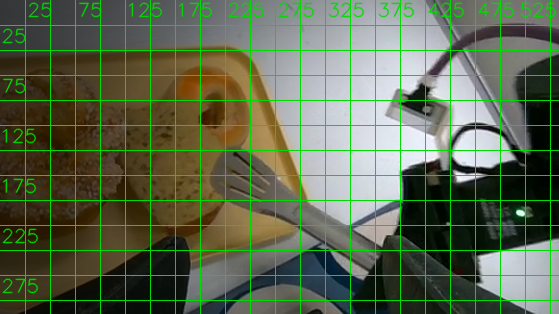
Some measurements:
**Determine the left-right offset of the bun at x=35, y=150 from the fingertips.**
0.194m to the left

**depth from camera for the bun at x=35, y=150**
around 0.363m

